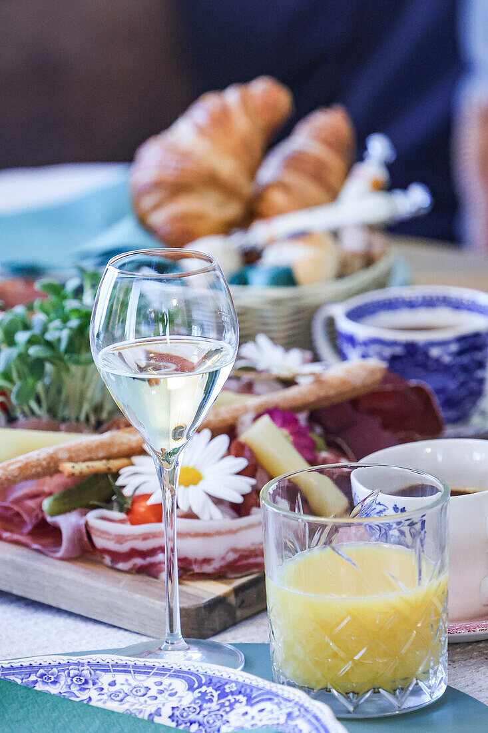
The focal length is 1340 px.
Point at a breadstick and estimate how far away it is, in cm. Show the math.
Pixel: (306, 393)
Opposite edges: (202, 424), (384, 371)
Span in the image = √((384 − 202)² + (424 − 371)²) = 190 px
Actual span ≈ 10.6 cm
Depth = focal length × actual span / span in the image = 1340 × 10.6 / 190 = 74.8 cm
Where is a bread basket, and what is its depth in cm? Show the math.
Pixel: (301, 304)
Opposite edges: (240, 324), (391, 272)
Span in the image = √((391 − 240)² + (324 − 272)²) = 160 px
Actual span ≈ 11.9 cm
Depth = focal length × actual span / span in the image = 1340 × 11.9 / 160 = 99.7 cm
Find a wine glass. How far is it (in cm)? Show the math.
Pixel: (166, 384)
Opposite edges: (158, 249), (184, 660)
Span in the image = √((184 − 158)² + (660 − 249)²) = 412 px
Actual span ≈ 17.6 cm
Depth = focal length × actual span / span in the image = 1340 × 17.6 / 412 = 57.2 cm
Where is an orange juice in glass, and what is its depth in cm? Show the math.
Pixel: (358, 594)
Opposite edges: (339, 467), (378, 713)
Span in the image = √((378 − 339)² + (713 − 467)²) = 249 px
Actual span ≈ 10.2 cm
Depth = focal length × actual span / span in the image = 1340 × 10.2 / 249 = 54.9 cm
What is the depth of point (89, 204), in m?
1.295
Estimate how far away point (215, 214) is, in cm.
122.4
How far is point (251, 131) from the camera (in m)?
1.288
